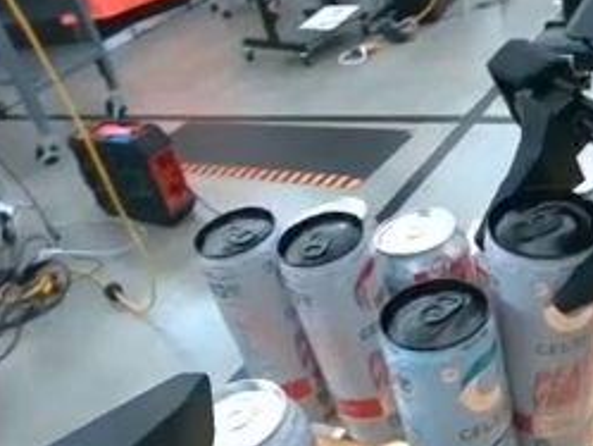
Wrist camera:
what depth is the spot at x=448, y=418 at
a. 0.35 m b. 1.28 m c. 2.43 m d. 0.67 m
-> a
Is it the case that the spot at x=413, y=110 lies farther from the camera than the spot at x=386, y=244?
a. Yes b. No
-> a
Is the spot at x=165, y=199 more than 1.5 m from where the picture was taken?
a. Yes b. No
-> a
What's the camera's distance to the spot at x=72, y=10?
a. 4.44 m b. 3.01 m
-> a
